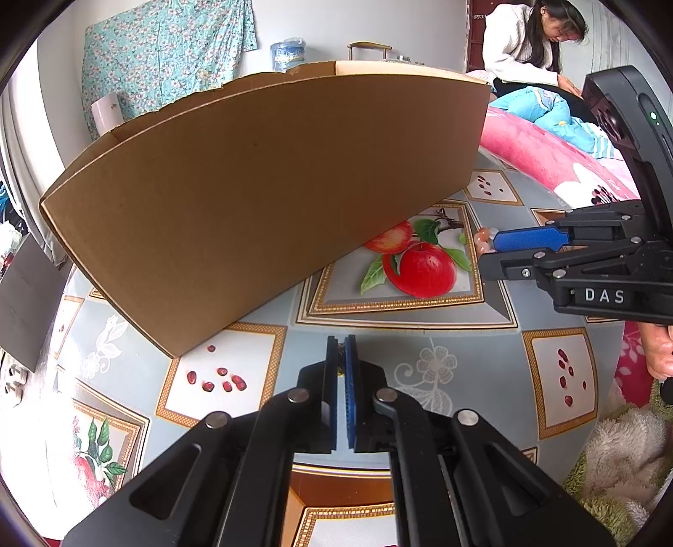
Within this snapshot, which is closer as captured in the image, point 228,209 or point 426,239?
point 228,209

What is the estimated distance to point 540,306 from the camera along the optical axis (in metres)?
0.137

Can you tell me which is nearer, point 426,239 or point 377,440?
point 377,440

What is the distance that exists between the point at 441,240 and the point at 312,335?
118 mm

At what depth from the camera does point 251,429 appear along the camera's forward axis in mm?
69

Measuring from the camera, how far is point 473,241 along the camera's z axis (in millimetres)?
180

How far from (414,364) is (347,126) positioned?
0.393 feet

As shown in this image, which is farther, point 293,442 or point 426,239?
point 426,239

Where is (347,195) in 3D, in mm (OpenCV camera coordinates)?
(6, -48, 135)

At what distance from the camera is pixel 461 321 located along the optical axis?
0.451 feet

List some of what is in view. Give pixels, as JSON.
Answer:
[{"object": "turquoise floral cloth", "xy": [164, 54]}]

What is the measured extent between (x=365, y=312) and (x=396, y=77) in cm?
12.8

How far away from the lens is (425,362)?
124mm

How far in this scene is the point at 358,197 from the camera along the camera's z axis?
0.465ft

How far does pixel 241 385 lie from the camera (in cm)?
11.9

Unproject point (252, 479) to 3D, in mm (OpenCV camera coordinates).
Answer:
(-20, 45, 45)

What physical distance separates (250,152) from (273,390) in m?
0.108

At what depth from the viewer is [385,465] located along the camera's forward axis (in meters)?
0.092
